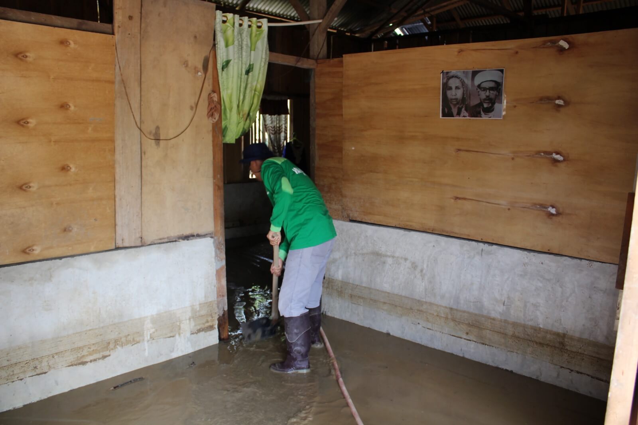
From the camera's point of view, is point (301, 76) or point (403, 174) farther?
point (301, 76)

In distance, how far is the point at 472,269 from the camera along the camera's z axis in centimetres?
399

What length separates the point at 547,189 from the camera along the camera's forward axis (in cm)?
360

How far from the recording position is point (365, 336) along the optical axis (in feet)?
14.7

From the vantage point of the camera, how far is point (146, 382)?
3.59m

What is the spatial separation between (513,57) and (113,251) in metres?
3.36

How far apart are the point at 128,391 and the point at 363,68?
3374mm

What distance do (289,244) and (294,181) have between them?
1.79 ft

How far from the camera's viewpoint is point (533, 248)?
3697 mm

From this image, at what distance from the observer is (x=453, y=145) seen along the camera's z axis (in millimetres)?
4035

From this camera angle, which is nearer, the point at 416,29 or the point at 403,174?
the point at 403,174

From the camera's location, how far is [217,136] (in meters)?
4.14

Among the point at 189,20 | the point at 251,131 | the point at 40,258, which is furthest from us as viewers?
the point at 251,131

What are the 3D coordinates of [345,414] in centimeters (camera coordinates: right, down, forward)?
(18, 135, 322)

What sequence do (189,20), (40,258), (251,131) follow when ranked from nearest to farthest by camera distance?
1. (40,258)
2. (189,20)
3. (251,131)

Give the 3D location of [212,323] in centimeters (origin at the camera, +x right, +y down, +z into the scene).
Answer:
(-94, 97, 423)

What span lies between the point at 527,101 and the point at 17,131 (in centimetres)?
357

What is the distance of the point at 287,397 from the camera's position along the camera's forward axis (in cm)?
344

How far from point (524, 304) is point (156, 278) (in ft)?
9.51

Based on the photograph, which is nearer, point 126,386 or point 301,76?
point 126,386

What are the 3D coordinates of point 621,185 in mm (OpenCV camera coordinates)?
(2064, -184, 3283)

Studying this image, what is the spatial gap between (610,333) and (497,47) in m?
2.25

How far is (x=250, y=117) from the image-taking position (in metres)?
4.33
